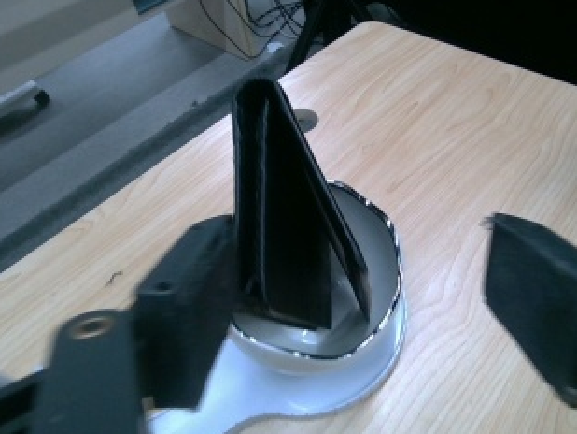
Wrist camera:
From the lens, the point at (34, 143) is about 151 centimetres away.
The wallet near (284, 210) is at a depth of 18 centimetres.
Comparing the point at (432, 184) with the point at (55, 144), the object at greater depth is the point at (55, 144).
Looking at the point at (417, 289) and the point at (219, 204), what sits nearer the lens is the point at (417, 289).
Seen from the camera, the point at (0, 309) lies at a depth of 40 centimetres.
